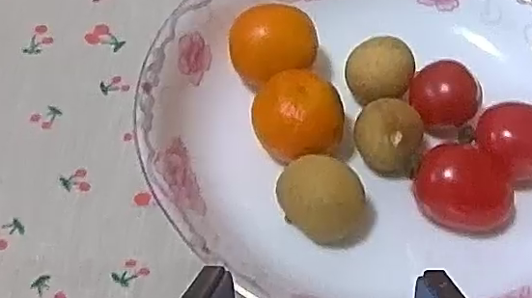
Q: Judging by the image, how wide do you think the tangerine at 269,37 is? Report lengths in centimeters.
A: 3.4
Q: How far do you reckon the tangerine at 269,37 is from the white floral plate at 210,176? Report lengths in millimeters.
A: 56
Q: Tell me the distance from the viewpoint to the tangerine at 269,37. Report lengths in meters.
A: 0.268
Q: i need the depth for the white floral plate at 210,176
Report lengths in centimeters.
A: 25.4
